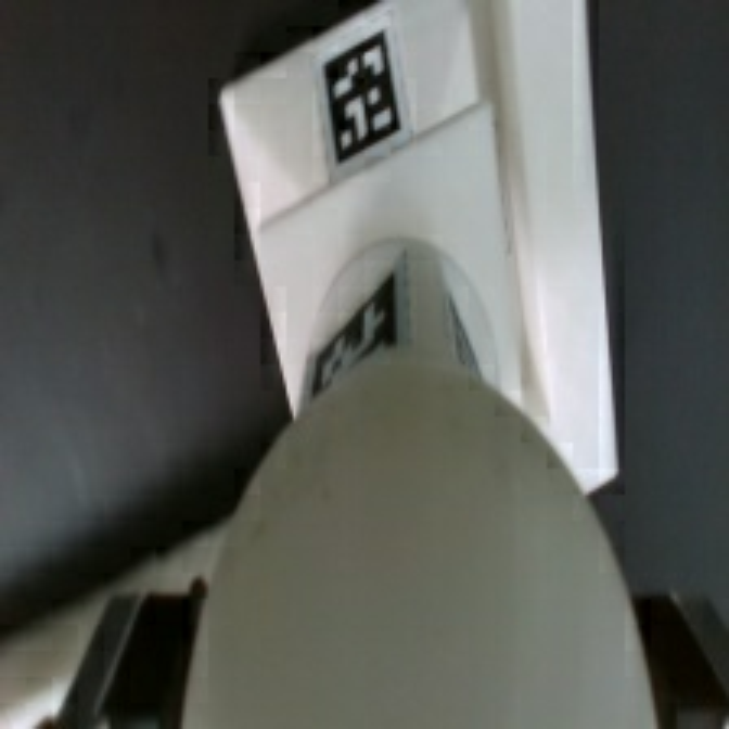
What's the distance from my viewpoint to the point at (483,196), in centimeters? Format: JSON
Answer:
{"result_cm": 11.9}
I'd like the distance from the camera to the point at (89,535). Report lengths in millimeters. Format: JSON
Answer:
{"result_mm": 207}
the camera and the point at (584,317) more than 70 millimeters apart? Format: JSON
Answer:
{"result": true}
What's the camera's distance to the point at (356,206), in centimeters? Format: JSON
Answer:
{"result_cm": 11.9}
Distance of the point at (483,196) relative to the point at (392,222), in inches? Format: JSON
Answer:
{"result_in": 0.8}
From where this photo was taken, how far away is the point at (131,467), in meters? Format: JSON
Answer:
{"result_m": 0.201}
